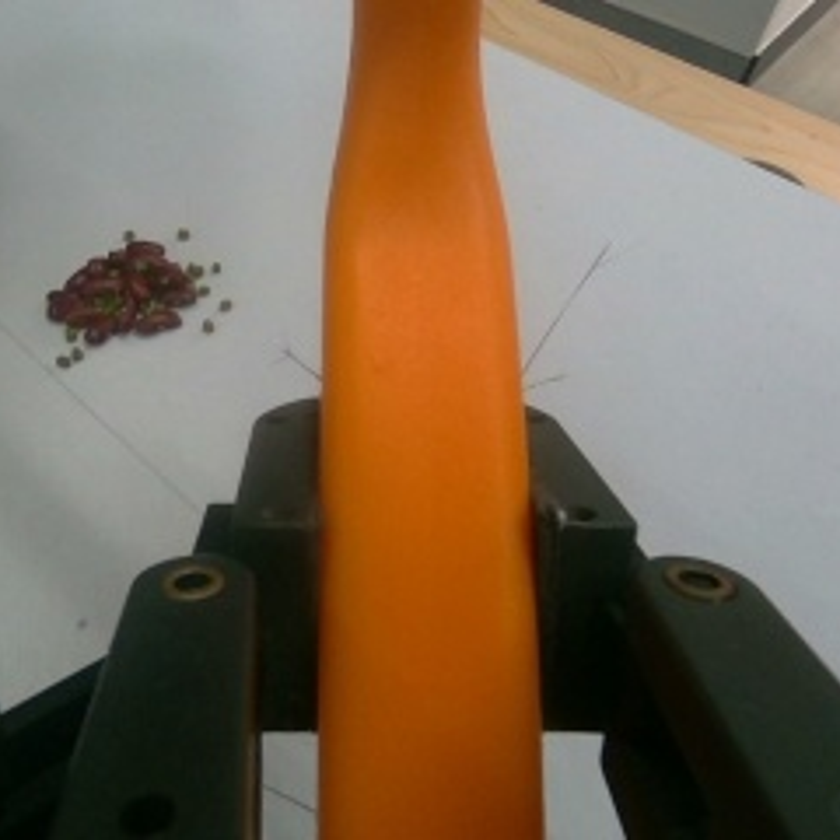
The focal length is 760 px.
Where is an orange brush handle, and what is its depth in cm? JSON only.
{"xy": [428, 705], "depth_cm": 7.4}
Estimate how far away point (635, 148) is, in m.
0.355
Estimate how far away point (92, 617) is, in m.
0.217
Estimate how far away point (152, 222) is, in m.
0.317
